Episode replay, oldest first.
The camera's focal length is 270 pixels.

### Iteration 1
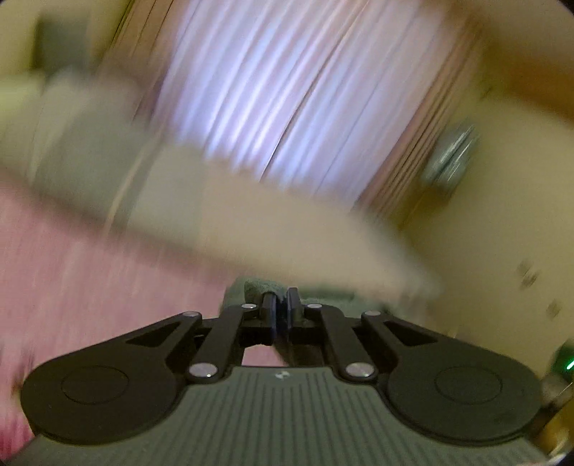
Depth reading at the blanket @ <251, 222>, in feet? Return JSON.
{"result_ft": 3.1}

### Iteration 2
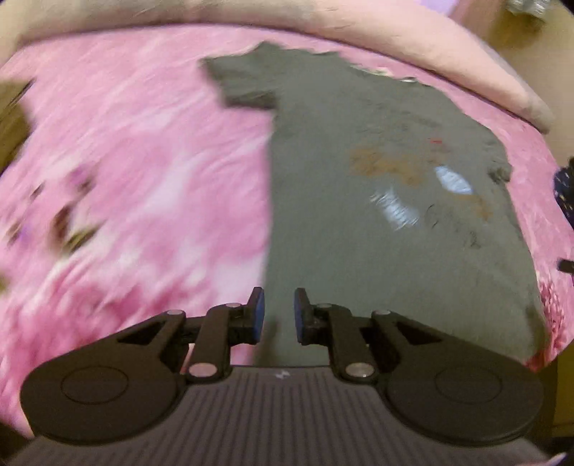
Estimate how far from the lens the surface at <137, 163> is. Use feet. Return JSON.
{"result_ft": 0.8}

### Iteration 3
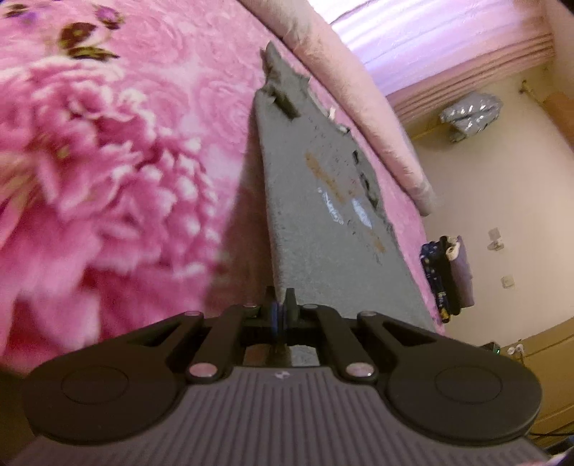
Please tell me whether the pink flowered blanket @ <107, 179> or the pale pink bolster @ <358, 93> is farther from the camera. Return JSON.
{"result": "pale pink bolster"}

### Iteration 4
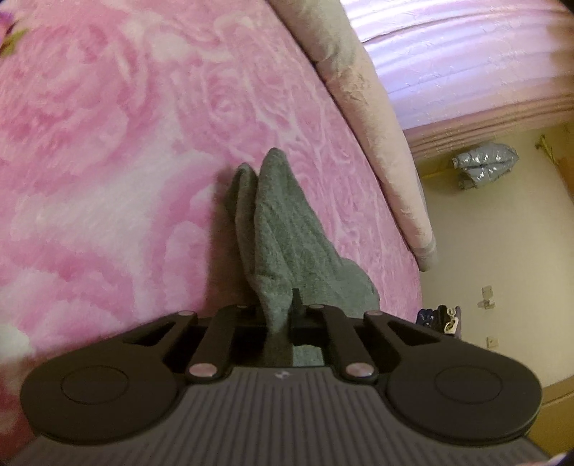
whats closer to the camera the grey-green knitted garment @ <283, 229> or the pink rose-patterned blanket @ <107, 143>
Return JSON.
{"result": "pink rose-patterned blanket"}
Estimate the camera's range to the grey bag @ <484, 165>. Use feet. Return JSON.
{"result_ft": 5.5}
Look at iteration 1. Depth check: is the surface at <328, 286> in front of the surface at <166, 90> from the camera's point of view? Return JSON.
{"result": true}
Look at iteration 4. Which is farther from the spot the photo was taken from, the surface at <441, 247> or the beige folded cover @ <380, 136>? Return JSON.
{"result": "surface at <441, 247>"}
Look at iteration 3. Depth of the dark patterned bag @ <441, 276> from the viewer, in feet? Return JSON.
{"result_ft": 2.9}
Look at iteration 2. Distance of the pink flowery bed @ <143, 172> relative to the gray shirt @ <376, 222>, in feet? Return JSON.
{"result_ft": 0.8}
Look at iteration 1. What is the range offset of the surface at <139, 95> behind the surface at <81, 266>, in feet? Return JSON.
{"result_ft": 2.7}
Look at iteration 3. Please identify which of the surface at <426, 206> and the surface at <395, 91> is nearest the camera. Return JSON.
{"result": "surface at <426, 206>"}
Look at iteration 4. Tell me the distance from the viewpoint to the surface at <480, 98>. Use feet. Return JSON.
{"result_ft": 4.6}
